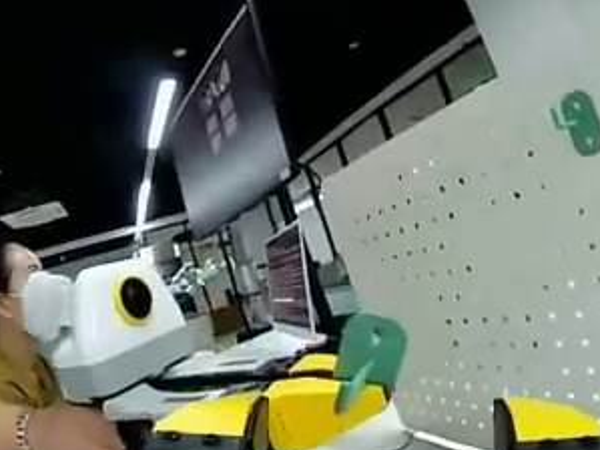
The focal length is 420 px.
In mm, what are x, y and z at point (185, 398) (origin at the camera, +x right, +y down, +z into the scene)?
(-55, 79, 179)

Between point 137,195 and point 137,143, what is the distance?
55.50 inches

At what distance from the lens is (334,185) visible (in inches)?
21.18

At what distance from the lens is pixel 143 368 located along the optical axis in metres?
0.205

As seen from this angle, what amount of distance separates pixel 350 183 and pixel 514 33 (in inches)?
104.92

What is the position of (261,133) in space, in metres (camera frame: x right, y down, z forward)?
(-0.071, -0.164, 0.757)

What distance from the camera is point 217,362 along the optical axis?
22.5 centimetres

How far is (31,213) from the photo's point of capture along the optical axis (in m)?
4.775

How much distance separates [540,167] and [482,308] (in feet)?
0.488

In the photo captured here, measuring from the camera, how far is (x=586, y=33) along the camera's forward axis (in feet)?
0.678

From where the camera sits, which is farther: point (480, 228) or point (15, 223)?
point (15, 223)

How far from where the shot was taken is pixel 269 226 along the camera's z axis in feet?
15.007

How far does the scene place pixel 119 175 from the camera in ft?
15.227

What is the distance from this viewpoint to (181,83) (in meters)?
3.291

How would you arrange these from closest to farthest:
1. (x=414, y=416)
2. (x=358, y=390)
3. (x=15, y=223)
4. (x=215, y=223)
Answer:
1. (x=358, y=390)
2. (x=414, y=416)
3. (x=215, y=223)
4. (x=15, y=223)

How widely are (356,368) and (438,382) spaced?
34.6 centimetres

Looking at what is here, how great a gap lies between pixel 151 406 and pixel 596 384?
12.43 inches

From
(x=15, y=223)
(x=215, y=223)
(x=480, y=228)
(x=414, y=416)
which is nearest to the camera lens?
(x=480, y=228)

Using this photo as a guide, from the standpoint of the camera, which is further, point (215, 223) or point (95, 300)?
point (215, 223)

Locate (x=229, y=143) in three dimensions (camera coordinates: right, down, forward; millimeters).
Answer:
(-150, -168, 876)

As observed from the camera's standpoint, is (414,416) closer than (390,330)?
No

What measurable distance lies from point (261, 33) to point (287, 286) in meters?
0.560

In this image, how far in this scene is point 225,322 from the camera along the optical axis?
4.791m
